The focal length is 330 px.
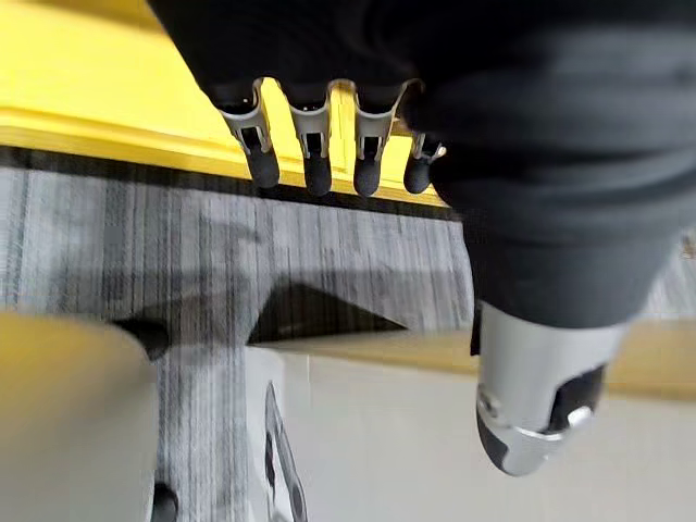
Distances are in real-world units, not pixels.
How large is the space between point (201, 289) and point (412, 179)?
0.473 m

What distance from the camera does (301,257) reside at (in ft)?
2.053

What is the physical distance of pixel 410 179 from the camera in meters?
0.176

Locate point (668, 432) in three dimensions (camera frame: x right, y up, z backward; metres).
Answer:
(0.074, -0.039, -0.076)

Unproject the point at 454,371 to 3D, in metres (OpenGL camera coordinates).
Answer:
(0.040, -0.043, -0.135)

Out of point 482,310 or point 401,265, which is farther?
point 401,265

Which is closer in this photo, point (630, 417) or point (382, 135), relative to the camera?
point (630, 417)

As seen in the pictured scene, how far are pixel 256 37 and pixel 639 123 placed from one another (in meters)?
0.067

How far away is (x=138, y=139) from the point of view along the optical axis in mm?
371

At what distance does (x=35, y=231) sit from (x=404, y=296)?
0.625 metres

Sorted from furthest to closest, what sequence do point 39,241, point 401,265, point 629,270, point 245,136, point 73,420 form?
point 401,265, point 39,241, point 245,136, point 73,420, point 629,270

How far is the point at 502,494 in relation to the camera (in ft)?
0.372

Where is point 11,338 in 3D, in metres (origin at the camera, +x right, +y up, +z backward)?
(-0.107, -0.022, -0.098)

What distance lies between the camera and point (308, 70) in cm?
7.1

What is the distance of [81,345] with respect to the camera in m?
0.123

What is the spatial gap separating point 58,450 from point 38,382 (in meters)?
0.021

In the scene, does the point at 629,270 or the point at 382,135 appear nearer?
the point at 629,270

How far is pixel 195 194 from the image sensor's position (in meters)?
0.562

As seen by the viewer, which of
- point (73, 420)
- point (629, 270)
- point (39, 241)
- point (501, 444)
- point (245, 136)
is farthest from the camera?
point (39, 241)

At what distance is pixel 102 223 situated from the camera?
49.6 cm

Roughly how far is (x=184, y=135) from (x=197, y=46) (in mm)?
375

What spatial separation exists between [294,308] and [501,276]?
56.2 cm

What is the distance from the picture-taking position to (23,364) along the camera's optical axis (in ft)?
0.309
